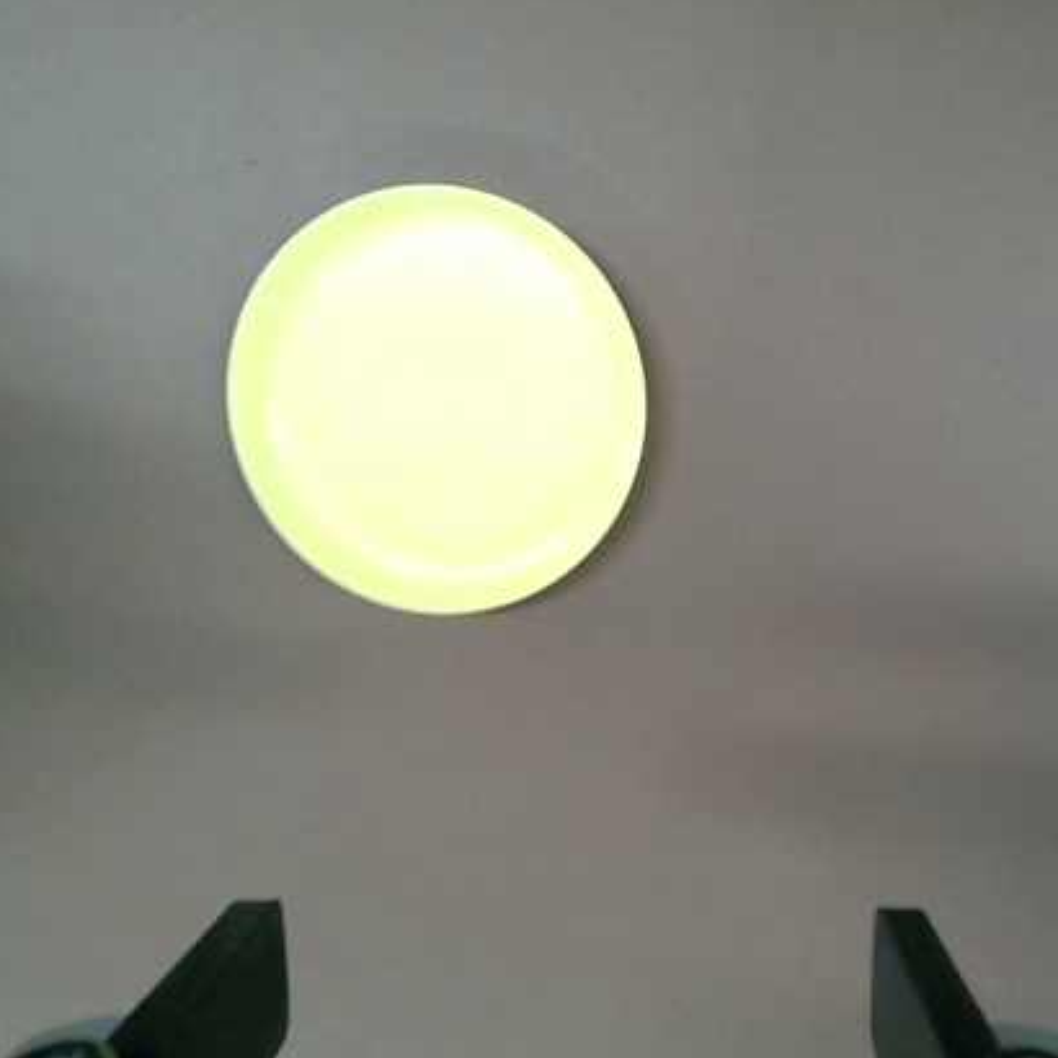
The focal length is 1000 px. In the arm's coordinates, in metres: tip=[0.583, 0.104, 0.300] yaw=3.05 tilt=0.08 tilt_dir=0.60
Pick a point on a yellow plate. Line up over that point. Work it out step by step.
Yellow plate: pixel (434, 378)
Spot straight below the gripper: (668, 590)
Gap right in the picture ≈ -0.101 m
Gap up in the picture ≈ 0.097 m
Picture right, in the arm's axes = (cos(yaw), sin(yaw)) = (cos(3.05), sin(3.05)) = (-0.996, 0.091)
Picture up, in the arm's axes = (-sin(yaw), cos(yaw)) = (-0.091, -0.996)
Move = gap right × picture right + gap up × picture up = -0.101 × (-0.996, 0.091) + 0.097 × (-0.091, -0.996) = (0.092, -0.106) m
New position = tip + move = (0.583, 0.104) + (0.092, -0.106) = (0.675, -0.002) m
Distance to move = √(0.092² + (-0.106)²) = 0.140 m
Lined up to begin with (within 0.02 m)? 0.140 ≥ 0.02, so no
